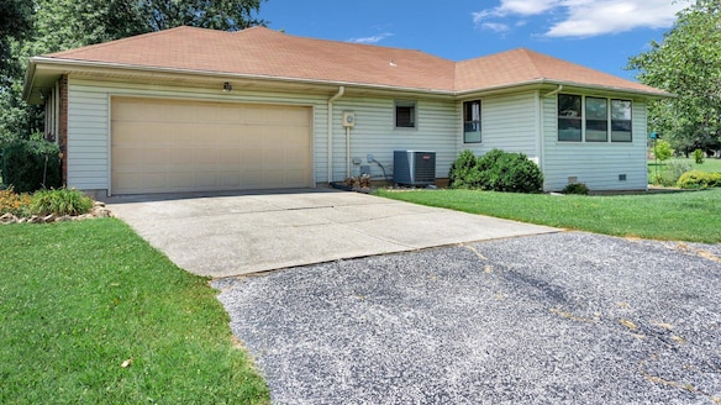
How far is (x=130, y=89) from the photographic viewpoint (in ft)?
32.0

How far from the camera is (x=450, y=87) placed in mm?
13931

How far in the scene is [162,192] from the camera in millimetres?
10403

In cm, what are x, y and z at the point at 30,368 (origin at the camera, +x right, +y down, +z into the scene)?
(-185, 93, 251)

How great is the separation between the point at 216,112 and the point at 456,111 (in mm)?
7268

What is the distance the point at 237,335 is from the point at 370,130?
10.2 metres

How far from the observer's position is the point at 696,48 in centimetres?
1698

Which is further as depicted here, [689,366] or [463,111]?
[463,111]

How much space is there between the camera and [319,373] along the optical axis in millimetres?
2645

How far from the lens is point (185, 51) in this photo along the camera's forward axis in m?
11.1

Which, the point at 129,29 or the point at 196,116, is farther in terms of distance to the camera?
the point at 129,29

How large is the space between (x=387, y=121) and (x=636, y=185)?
8296 mm

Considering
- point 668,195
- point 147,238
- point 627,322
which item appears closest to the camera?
point 627,322

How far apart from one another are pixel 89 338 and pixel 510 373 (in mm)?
2598

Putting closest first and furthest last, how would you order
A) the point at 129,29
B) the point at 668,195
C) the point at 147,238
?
the point at 147,238 < the point at 668,195 < the point at 129,29

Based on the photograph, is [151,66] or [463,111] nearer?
[151,66]

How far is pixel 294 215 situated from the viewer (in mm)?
7520

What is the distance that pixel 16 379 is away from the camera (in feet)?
7.87

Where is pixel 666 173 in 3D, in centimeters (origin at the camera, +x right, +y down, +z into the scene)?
(1203, -114, 1838)

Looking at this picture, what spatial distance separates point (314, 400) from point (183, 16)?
23.0 meters

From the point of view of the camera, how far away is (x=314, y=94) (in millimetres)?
11940

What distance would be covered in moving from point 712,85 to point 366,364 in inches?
793

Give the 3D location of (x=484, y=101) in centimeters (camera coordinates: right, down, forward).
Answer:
(365, -296, 1358)
